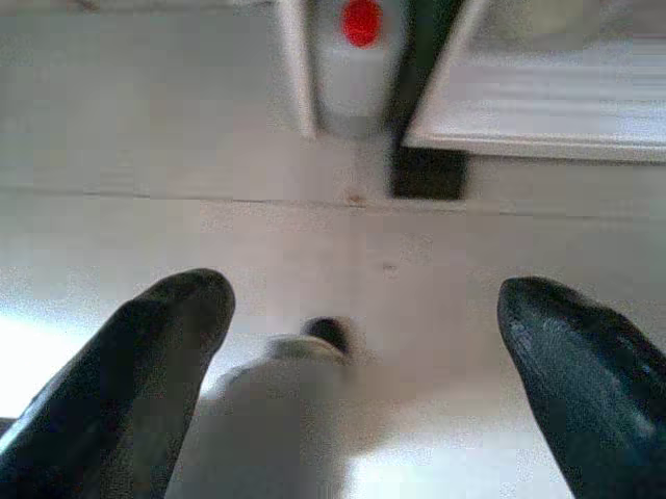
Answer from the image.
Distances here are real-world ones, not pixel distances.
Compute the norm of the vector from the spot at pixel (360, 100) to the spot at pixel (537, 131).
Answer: 24.5 centimeters.
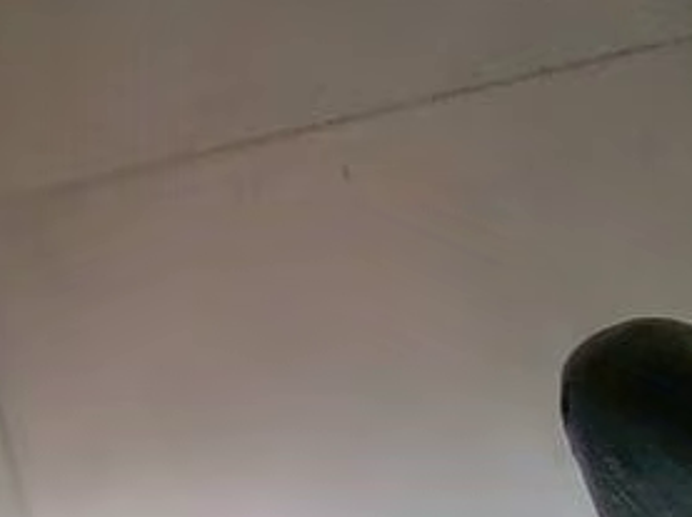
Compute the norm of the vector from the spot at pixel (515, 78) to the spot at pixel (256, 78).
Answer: 16.4 centimeters.
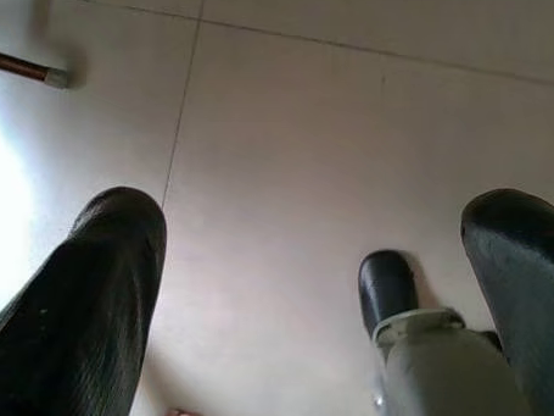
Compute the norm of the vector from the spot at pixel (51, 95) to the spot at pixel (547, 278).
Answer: 71.2 centimeters.
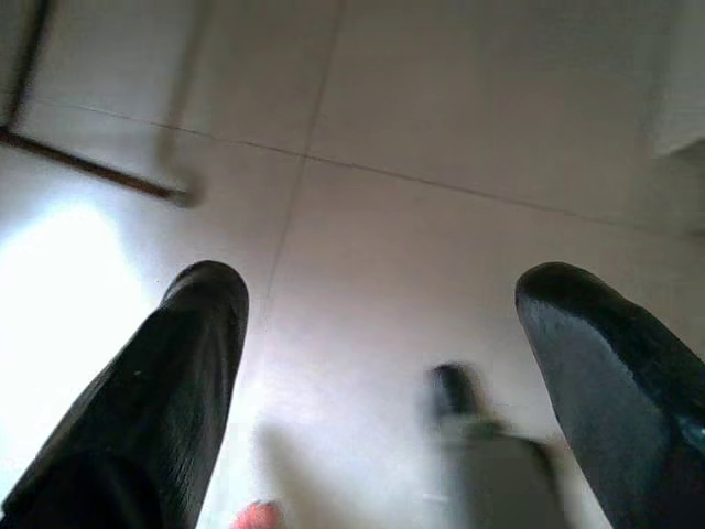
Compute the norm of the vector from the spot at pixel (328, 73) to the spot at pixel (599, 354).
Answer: 72.5 centimeters.
